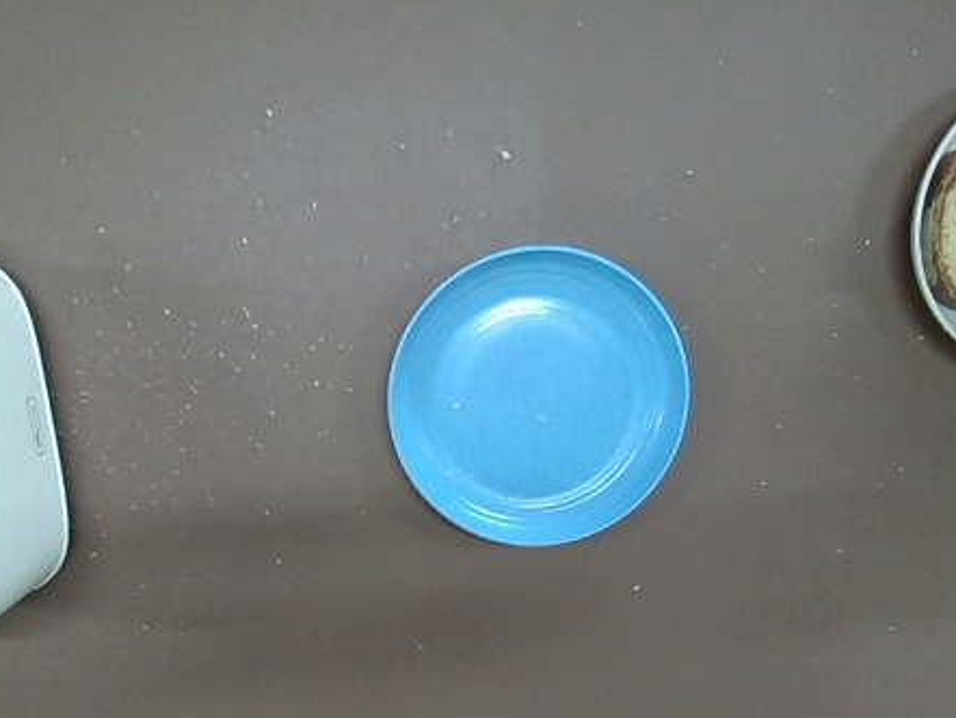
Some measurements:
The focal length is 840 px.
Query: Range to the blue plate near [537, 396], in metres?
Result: 0.567 m
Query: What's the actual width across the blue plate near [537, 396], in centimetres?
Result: 19.8 cm
